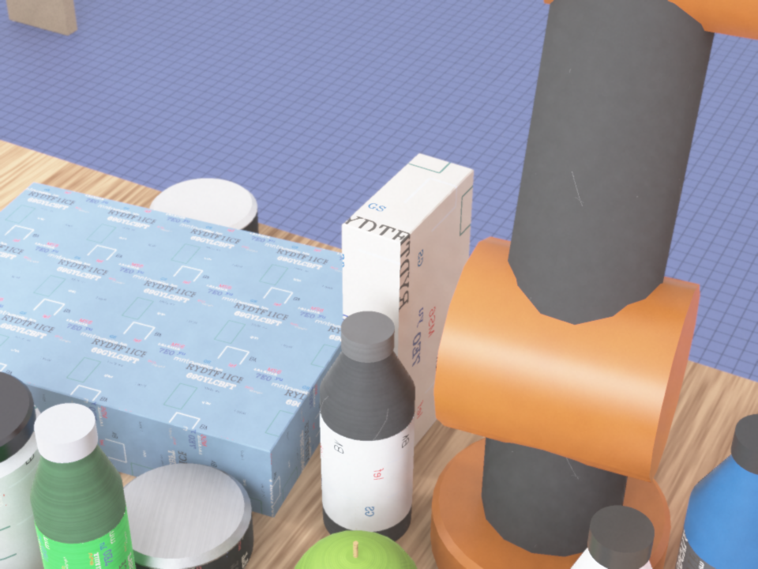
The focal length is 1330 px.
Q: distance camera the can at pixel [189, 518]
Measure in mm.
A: 775 millimeters.
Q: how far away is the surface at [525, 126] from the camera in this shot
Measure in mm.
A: 2952 millimeters.
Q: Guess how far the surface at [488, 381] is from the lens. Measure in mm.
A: 682 millimeters.
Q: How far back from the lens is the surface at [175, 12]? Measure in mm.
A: 3415 millimeters.
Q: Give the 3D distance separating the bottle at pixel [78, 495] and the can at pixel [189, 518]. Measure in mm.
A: 116 millimeters.
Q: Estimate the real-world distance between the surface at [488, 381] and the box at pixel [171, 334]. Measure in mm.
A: 275 millimeters.
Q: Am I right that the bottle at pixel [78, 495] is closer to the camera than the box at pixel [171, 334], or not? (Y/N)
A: Y.
